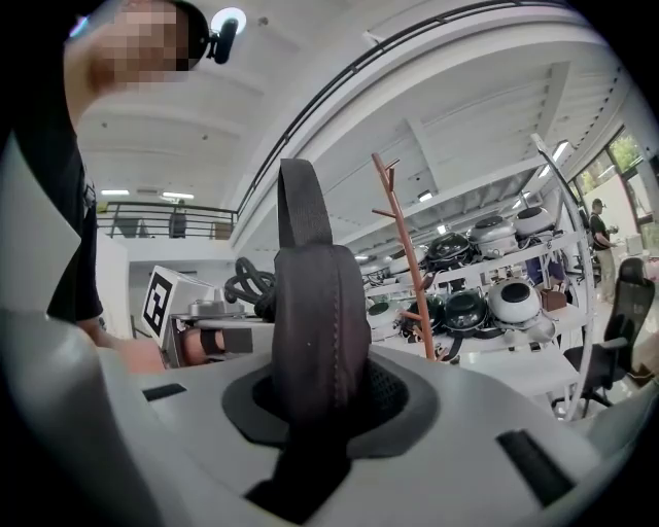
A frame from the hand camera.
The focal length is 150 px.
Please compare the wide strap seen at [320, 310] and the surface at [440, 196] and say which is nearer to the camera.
the wide strap seen at [320, 310]
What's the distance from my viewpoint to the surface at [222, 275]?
roughly 378.9 cm
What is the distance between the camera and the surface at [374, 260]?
roughly 131.2 cm
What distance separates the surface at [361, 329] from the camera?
roughly 8.0 cm
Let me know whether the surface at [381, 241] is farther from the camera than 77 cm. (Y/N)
Y
